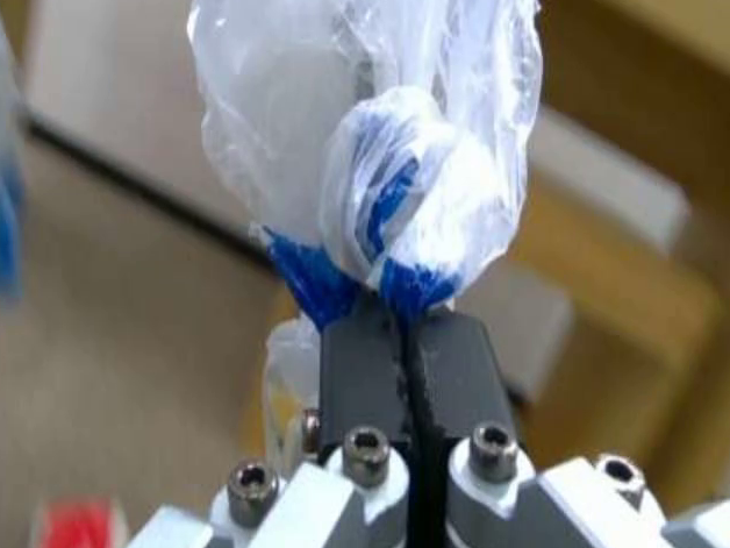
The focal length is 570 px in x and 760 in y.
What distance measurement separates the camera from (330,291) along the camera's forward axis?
137 mm

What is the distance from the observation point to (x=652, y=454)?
0.95 metres

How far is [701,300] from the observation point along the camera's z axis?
81.9 cm

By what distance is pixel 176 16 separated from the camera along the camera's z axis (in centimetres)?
141.0

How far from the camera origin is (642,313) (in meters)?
0.84

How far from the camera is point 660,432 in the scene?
3.108ft
